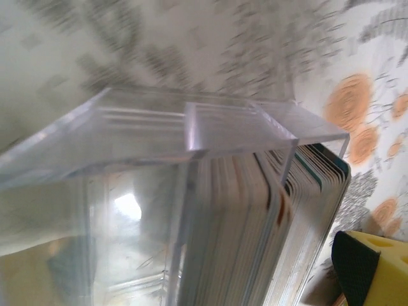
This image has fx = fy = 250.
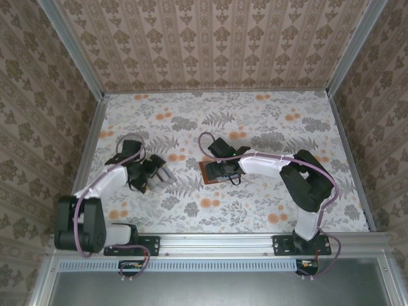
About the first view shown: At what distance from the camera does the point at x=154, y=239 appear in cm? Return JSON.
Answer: {"estimate_cm": 12.6}
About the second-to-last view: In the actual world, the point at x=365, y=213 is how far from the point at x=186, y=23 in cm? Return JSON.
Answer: {"estimate_cm": 22.1}
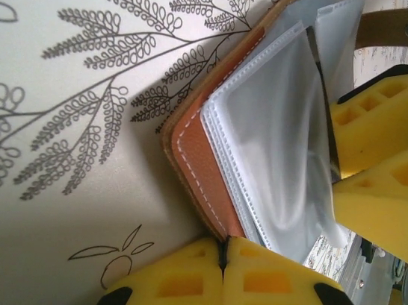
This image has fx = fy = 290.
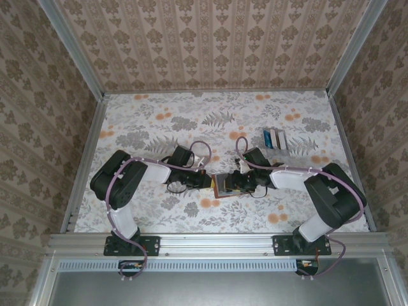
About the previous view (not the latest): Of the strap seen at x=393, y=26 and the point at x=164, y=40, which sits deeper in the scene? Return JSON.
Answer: {"estimate": "strap seen at x=393, y=26"}
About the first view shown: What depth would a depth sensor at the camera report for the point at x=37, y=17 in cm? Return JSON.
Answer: {"estimate_cm": 7.4}
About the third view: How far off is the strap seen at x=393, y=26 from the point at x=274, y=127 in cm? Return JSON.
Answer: {"estimate_cm": 12.1}
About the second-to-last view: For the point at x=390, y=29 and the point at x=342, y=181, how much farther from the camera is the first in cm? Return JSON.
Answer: {"estimate_cm": 4.8}
